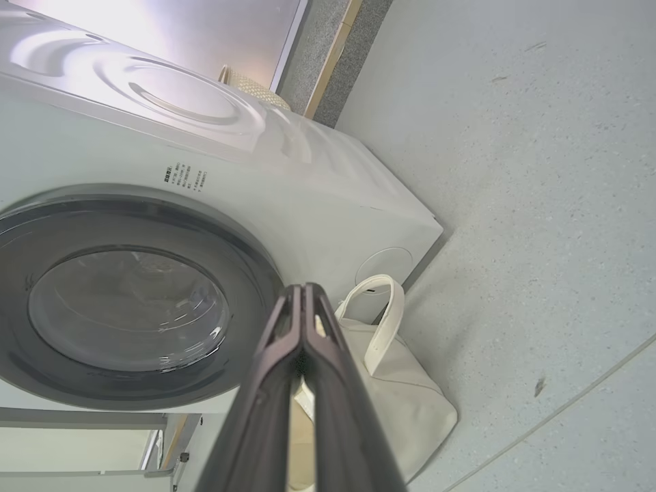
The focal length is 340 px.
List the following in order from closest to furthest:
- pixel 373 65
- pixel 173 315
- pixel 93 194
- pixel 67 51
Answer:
pixel 93 194 → pixel 67 51 → pixel 173 315 → pixel 373 65

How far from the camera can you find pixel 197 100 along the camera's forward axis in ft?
1.734

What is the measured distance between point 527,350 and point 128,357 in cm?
65.7

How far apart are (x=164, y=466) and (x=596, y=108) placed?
2466 millimetres

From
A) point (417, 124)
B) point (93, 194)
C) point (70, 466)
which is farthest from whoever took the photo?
point (70, 466)

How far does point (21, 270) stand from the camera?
1.275ft

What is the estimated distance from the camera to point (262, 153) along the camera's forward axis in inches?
18.91

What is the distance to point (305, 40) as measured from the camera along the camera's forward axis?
1.149 m

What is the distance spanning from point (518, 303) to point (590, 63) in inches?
14.47

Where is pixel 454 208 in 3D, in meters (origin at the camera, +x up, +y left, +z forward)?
(0.070, -0.238, 0.658)

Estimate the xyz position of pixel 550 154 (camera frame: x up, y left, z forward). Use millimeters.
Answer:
(137, -332, 522)

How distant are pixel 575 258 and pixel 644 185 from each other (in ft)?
0.367

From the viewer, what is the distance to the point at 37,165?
1.139 feet

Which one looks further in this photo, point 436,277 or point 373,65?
point 373,65

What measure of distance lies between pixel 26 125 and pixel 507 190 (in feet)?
2.154

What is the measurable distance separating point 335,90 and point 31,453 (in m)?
2.431

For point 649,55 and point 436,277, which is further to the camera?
point 436,277

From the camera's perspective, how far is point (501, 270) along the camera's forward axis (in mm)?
542

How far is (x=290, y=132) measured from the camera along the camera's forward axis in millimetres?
634

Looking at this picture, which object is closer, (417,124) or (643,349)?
(643,349)

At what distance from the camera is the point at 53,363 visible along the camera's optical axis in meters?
0.504

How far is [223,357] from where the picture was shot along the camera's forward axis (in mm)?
607

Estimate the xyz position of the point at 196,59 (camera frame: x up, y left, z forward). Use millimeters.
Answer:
(643, 455, 1122)
